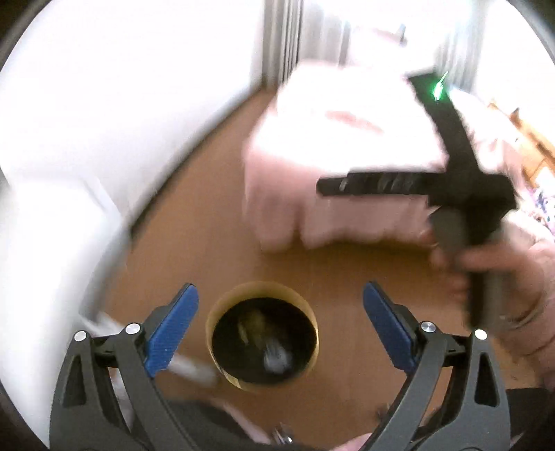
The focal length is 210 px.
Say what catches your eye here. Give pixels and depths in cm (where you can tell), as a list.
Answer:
- round bin (312, 326)
- bed (347, 139)
- white pole (187, 364): 54.5 cm
- wooden floor (215, 222): 94.8 cm
- white wall (104, 104)

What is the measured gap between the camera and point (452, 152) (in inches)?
3.94

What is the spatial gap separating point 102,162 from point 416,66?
2755 millimetres

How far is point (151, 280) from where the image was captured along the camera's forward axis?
2.436 feet

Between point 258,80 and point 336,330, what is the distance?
2.58 metres

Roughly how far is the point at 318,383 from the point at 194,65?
1621mm

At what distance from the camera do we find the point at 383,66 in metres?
1.65

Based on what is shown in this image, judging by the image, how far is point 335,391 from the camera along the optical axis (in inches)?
20.13

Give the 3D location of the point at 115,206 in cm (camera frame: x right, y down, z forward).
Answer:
(-67.4, -7.7, 69.5)

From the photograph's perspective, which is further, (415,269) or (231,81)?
(231,81)

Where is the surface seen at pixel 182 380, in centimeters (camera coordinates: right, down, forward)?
(-31.4, 51.1, 50.9)

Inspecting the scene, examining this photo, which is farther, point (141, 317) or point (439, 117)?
point (141, 317)

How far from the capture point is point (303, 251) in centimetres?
86.2

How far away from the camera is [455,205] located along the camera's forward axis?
0.10 metres

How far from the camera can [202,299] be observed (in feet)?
2.34

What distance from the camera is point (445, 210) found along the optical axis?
0.362 feet

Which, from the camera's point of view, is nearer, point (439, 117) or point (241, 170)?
point (439, 117)

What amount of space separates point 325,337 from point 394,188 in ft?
2.15
